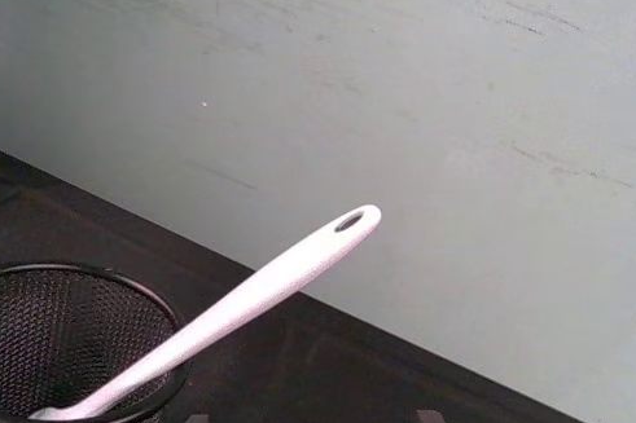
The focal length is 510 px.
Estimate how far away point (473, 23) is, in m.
0.60
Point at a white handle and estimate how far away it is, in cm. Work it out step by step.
Location: (314, 254)
Opposite edges: (207, 309), (224, 335)
Apparent size = sqrt((224 - 207)^2 + (335 - 309)^2) = 31 px
True size: about 1.1 cm
Distance = focal length * true size / apparent size = 510 * 1.1 / 31 = 18.1 cm
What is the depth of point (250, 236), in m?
0.80
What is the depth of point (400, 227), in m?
0.72
